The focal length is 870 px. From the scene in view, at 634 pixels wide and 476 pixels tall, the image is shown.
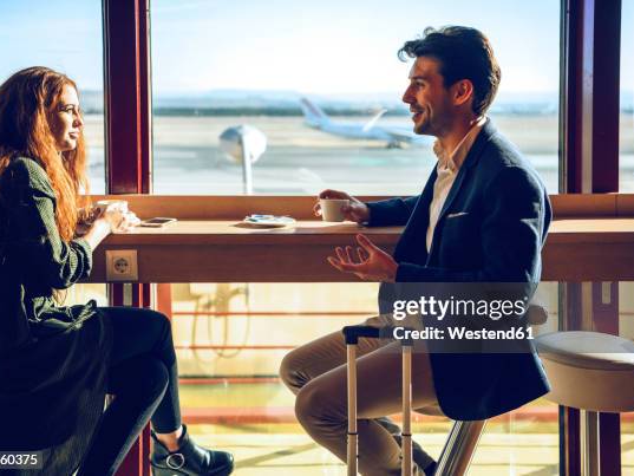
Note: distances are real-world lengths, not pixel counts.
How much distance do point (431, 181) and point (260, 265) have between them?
54cm

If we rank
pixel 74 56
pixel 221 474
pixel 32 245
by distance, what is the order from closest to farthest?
pixel 32 245 → pixel 221 474 → pixel 74 56

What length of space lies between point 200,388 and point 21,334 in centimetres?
132

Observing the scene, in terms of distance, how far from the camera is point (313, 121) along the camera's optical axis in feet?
9.98

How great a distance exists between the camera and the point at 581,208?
291 cm

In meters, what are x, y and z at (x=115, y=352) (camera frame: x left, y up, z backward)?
(0.51, -0.29, -2.21)

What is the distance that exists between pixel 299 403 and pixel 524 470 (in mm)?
1339

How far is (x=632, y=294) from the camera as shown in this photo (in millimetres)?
3023

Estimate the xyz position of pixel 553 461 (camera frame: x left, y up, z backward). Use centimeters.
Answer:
(-82, -78, -305)

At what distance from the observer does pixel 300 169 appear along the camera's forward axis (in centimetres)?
307

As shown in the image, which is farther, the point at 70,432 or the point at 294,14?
the point at 294,14

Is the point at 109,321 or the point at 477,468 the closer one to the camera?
the point at 109,321

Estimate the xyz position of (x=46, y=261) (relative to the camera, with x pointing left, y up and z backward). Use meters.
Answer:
(0.61, -0.05, -1.96)

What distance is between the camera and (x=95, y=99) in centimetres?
292

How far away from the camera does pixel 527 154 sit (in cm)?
303

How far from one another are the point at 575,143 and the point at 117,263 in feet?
5.21

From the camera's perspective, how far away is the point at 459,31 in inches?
80.4

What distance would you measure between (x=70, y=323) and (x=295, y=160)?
1.19m

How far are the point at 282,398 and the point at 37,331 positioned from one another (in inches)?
54.0

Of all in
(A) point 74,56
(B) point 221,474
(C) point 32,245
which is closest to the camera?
(C) point 32,245

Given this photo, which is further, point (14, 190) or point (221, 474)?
point (221, 474)

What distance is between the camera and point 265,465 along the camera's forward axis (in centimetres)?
307

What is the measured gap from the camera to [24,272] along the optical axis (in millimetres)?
1981
